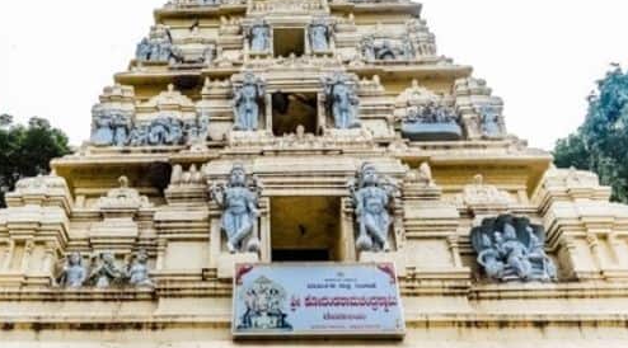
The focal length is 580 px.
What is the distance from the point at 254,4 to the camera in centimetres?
1509

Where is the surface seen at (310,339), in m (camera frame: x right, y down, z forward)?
(-0.05, 2.19, 7.62)

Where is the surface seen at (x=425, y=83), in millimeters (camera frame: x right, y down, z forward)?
(2423, -2007, 13413)

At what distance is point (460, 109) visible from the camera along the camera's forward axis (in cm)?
1215

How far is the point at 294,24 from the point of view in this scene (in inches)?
560

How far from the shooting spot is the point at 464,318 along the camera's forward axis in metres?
7.98

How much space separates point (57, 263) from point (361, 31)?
9.78 metres

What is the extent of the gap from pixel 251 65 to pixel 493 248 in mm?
6431

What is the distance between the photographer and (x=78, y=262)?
868 centimetres

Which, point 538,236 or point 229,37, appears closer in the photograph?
point 538,236

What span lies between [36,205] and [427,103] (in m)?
7.89

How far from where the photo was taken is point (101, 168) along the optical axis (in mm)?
10416

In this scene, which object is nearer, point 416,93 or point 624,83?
point 416,93

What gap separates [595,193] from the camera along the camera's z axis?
9.97 m

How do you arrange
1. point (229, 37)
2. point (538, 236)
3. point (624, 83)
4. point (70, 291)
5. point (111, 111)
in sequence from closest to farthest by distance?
point (70, 291), point (538, 236), point (111, 111), point (229, 37), point (624, 83)

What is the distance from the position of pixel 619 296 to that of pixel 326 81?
21.0 ft

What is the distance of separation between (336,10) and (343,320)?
1012cm

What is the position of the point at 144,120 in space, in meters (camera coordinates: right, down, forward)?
(-3.51, -1.12, 11.71)

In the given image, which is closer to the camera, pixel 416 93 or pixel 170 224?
pixel 170 224

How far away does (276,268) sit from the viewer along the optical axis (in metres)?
8.19

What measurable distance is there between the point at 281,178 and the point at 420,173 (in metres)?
2.37

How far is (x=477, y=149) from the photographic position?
36.8 feet

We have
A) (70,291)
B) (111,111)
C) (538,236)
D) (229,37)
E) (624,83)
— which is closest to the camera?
(70,291)
